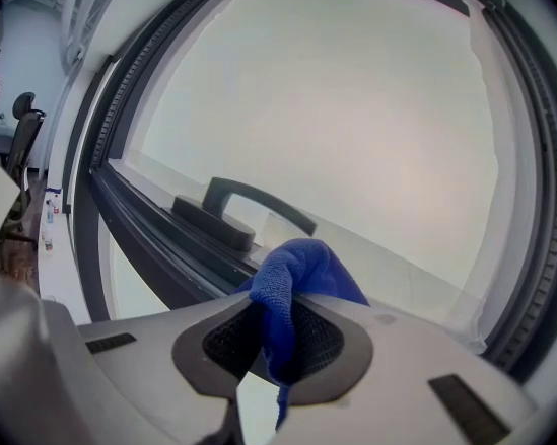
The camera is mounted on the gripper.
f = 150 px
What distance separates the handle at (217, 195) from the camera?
Depth: 15.8 cm.

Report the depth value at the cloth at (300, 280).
It's roughly 10.0 cm from the lens.

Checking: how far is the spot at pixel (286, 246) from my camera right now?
About 10.8 cm.

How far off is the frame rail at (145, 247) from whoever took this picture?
13.0 cm from the camera.

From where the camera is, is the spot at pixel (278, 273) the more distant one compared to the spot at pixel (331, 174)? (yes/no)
no

